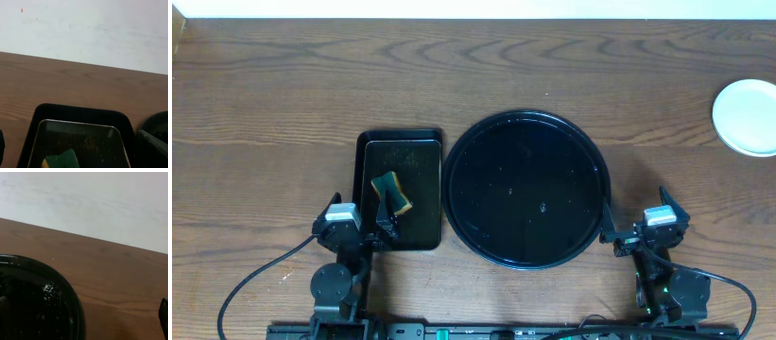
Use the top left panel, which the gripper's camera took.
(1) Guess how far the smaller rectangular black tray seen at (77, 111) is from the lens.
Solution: Approximately 321 millimeters
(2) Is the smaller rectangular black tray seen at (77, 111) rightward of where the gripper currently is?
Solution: Yep
